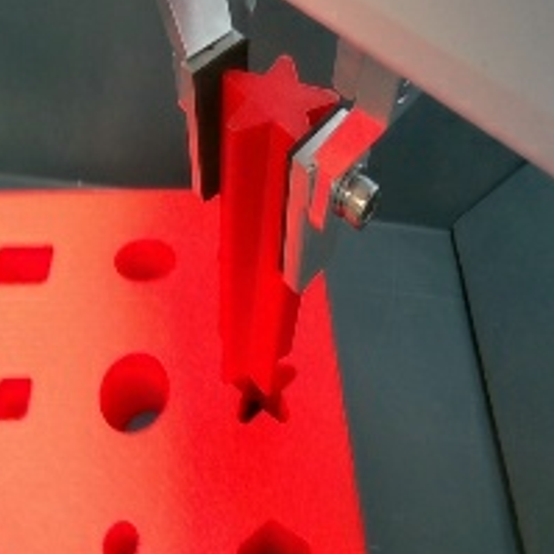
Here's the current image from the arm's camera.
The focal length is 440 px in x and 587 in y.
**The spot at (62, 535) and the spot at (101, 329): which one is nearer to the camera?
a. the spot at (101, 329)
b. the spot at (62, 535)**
b. the spot at (62, 535)

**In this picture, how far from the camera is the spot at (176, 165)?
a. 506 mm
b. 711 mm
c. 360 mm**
c. 360 mm

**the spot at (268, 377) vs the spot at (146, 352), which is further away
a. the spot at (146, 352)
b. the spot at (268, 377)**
a. the spot at (146, 352)

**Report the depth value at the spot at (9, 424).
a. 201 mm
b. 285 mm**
a. 201 mm

